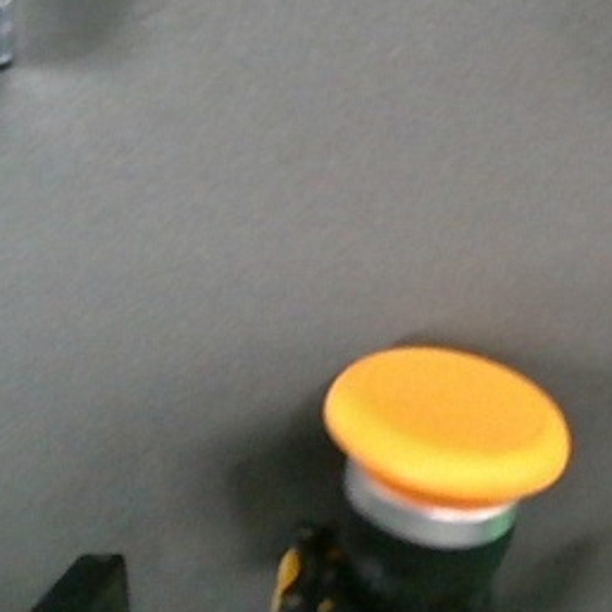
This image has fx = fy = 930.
distance camera the yellow-capped button at x=448, y=427
[cm] Its depth is about 14.6 centimeters.
How wide do my fingers need to spread to hold the yellow-capped button at x=448, y=427 in cm? 3.9 centimeters or so.
